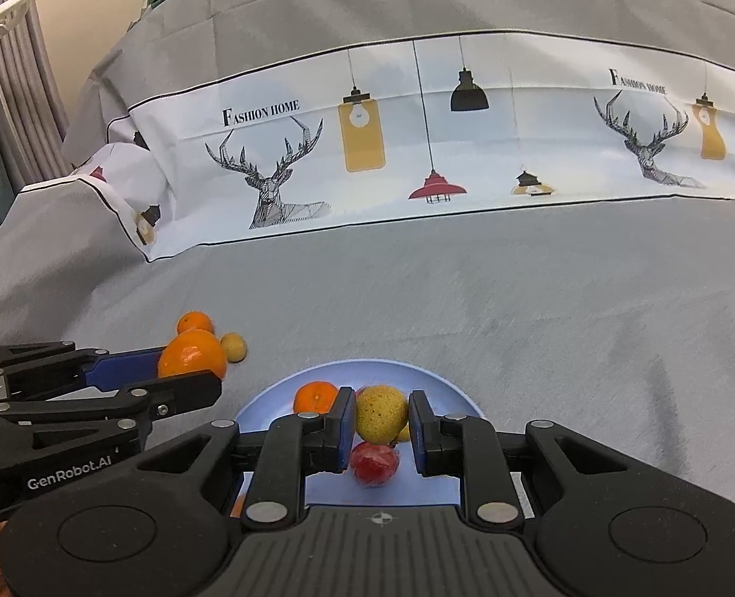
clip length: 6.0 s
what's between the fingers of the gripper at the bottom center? a round yellow-brown fruit
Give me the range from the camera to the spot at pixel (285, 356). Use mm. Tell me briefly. Approximately 355 millimeters.
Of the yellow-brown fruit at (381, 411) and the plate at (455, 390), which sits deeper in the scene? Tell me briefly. It would be the plate.
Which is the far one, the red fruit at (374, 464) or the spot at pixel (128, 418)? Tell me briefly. That's the red fruit at (374, 464).
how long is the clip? The clip is 6.0 s long.
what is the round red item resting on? the pale blue plate
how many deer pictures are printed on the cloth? two
